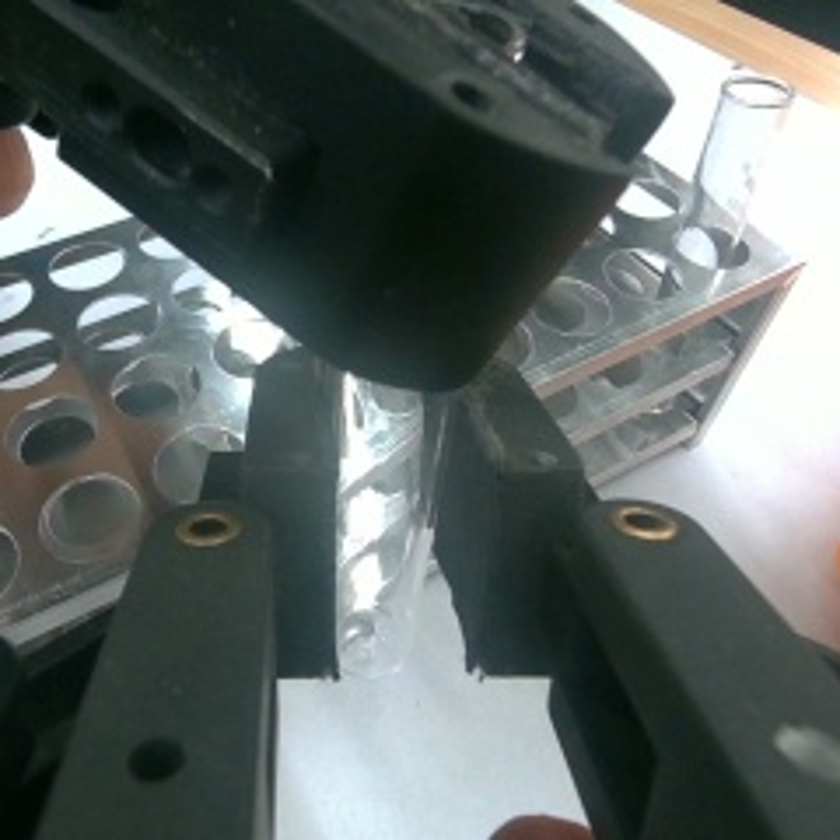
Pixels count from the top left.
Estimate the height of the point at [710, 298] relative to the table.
7.2cm
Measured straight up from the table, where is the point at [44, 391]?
7.1cm
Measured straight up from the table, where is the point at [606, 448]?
1.6cm
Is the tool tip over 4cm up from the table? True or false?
true
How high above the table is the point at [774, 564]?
0.0cm
